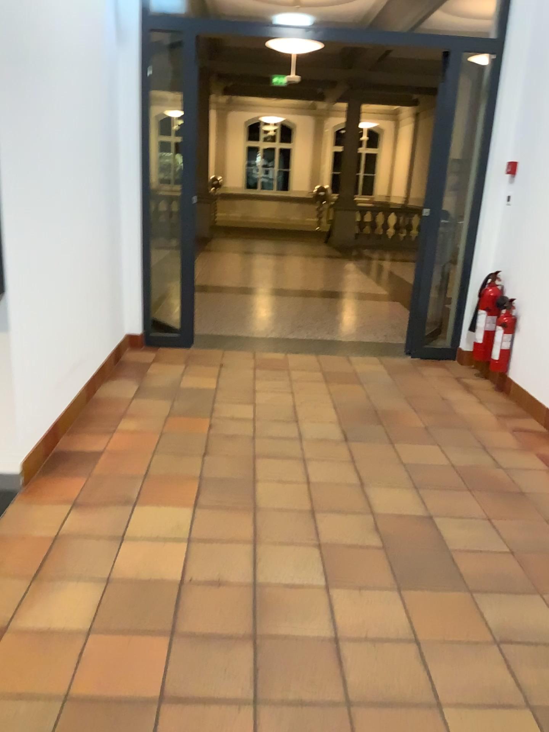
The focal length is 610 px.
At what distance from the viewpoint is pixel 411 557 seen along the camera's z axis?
90.9 inches

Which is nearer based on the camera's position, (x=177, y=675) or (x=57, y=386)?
(x=177, y=675)

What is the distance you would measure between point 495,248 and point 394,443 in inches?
78.0

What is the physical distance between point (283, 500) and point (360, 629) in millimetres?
813

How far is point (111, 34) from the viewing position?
12.7 ft

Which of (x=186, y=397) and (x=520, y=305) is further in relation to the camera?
(x=520, y=305)

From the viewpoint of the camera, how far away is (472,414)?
3.81 metres

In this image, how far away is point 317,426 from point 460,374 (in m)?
1.62

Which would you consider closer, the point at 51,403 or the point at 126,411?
the point at 51,403

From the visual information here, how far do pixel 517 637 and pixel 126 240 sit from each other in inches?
143

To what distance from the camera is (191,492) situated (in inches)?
106

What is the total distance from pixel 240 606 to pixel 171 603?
0.22 metres

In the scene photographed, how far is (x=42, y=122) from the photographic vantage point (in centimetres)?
270

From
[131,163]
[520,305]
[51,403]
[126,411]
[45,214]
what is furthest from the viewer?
[131,163]

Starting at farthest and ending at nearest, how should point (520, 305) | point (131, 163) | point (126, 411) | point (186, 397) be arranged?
1. point (131, 163)
2. point (520, 305)
3. point (186, 397)
4. point (126, 411)

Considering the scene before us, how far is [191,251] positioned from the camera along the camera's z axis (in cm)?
480

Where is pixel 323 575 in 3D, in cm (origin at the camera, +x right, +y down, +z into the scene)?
(18, 78, 218)

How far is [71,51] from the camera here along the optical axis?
10.1 ft

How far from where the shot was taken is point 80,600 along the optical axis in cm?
197

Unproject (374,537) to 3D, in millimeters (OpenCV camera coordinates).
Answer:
(403, 714, 2424)

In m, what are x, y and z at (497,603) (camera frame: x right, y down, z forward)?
(0.77, 0.84, 2.08)

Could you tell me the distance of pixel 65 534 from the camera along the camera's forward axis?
7.62 feet

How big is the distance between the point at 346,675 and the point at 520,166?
143 inches
